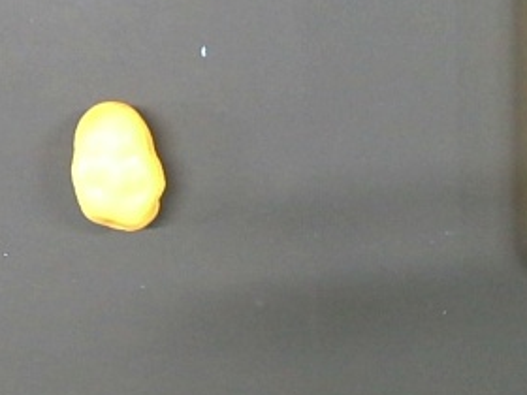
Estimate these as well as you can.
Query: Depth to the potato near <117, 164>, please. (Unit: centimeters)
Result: I'd say 50.6 cm.
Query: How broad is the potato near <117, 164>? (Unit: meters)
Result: My estimate is 0.064 m.
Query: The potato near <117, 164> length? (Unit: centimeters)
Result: Around 9.6 cm long.
